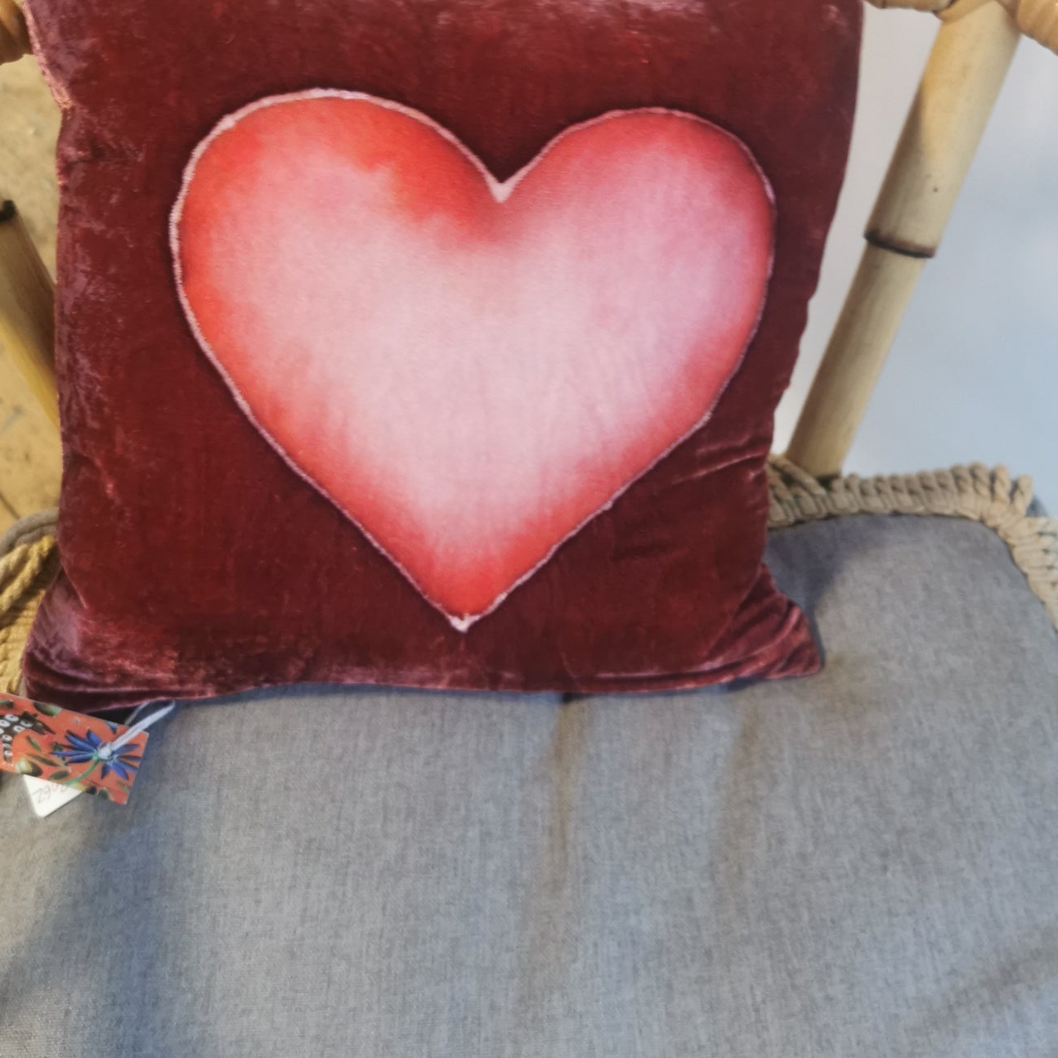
What's the camera depth reading for the velvet cushion at pixel (420, 315)?
A) 75 cm B) 116 cm
A)
